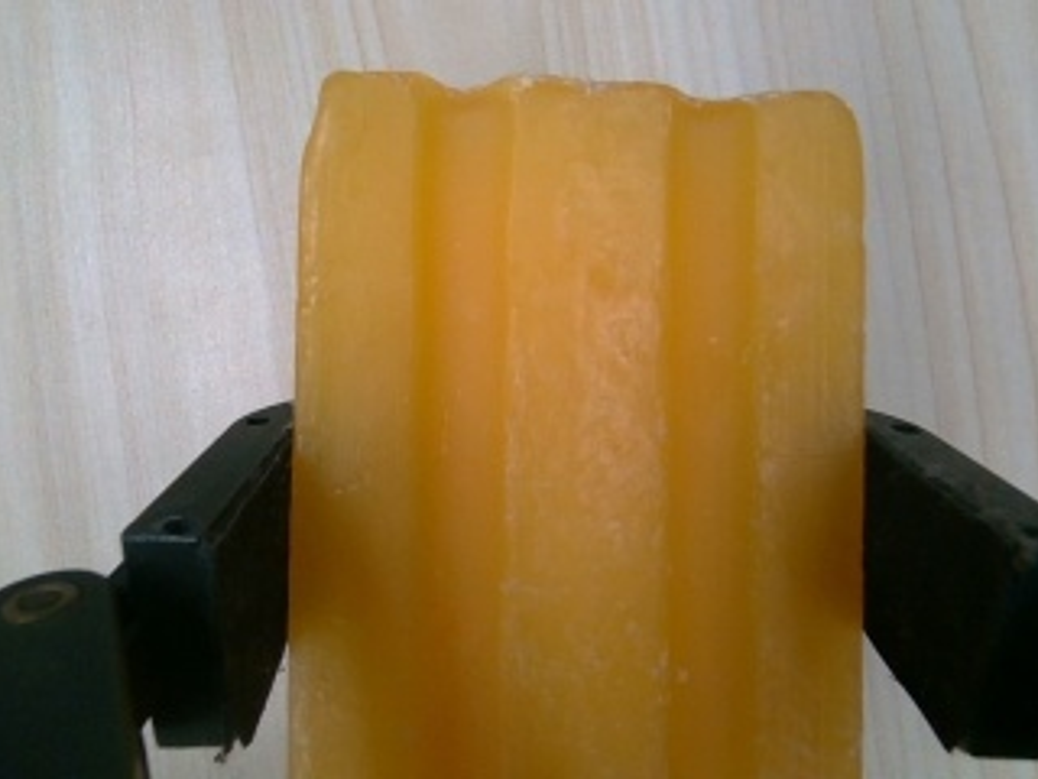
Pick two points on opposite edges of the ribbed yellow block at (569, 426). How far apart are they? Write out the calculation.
True span ≈ 6.3 cm
Edges: (295, 424), (859, 430)
Span in pixels = √((859 − 295)² + (430 − 424)²) = 564 px
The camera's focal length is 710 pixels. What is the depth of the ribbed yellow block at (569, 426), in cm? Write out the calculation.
Depth = focal length × true span ÷ span in pixels = 710 × 6.3 ÷ 564 = 7.9 cm
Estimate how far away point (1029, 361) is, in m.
0.17
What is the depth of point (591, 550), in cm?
7.6
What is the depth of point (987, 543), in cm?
6.6
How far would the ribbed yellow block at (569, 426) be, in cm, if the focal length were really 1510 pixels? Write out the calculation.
Depth = focal length × true span ÷ span in pixels = 1510 × 6.3 ÷ 564 = 16.9 cm
